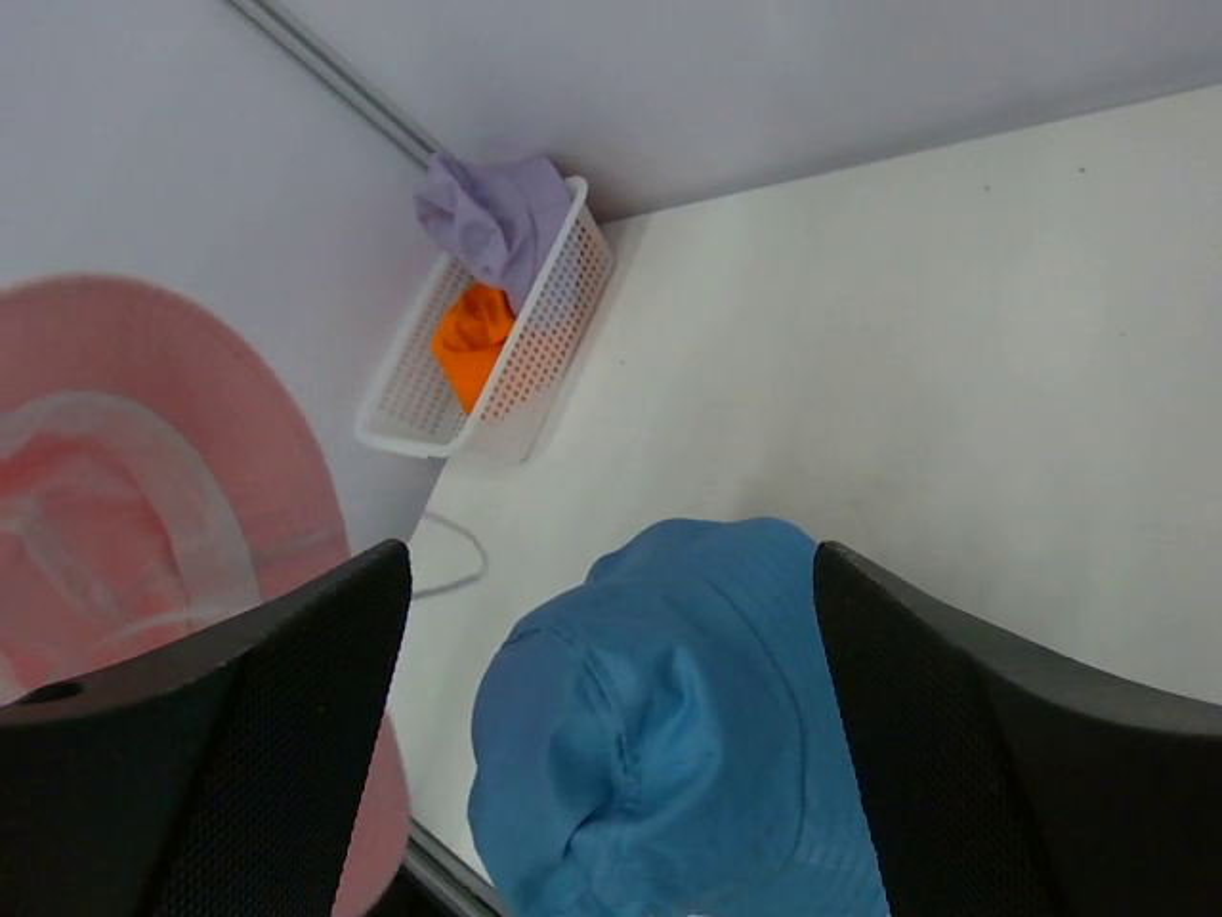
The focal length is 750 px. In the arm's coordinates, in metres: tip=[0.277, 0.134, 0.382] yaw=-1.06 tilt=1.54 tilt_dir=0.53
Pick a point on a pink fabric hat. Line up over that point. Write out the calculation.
Pink fabric hat: at (149, 428)
Going straight down, the gripper lands at: (1073, 829)
Error right in the image ≈ -0.169 m
Error up in the image ≈ 0.089 m
Image right, in the arm's axes = (cos(yaw), sin(yaw)) = (cos(-1.06), sin(-1.06)) = (0.489, -0.872)
Image up, in the arm's axes = (-sin(yaw), cos(yaw)) = (0.872, 0.489)
Move = error right * image right + error up * image up = -0.169 * (0.489, -0.872) + 0.089 * (0.872, 0.489) = (-0.005, 0.191) m
New position = tip + move = (0.277, 0.134) + (-0.005, 0.191) = (0.272, 0.325) m
Length of the move = sqrt((-0.005)^2 + 0.191^2) = 0.191 m
Lined up before moving (within 0.02 m)? 0.191 >= 0.02, so no
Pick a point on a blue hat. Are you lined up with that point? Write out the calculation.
Blue hat: at (663, 763)
Going straight down, the gripper lands at: (1073, 829)
Error right in the image ≈ -0.097 m
Error up in the image ≈ 0.006 m
Image right, in the arm's axes = (cos(yaw), sin(yaw)) = (cos(-1.06), sin(-1.06)) = (0.489, -0.872)
Image up, in the arm's axes = (-sin(yaw), cos(yaw)) = (0.872, 0.489)
Move = error right * image right + error up * image up = -0.097 * (0.489, -0.872) + 0.006 * (0.872, 0.489) = (-0.042, 0.088) m
New position = tip + move = (0.277, 0.134) + (-0.042, 0.088) = (0.235, 0.222) m
Length of the move = sqrt((-0.042)^2 + 0.088^2) = 0.098 m
Lined up (within 0.02 m)? 0.098 >= 0.02, so no
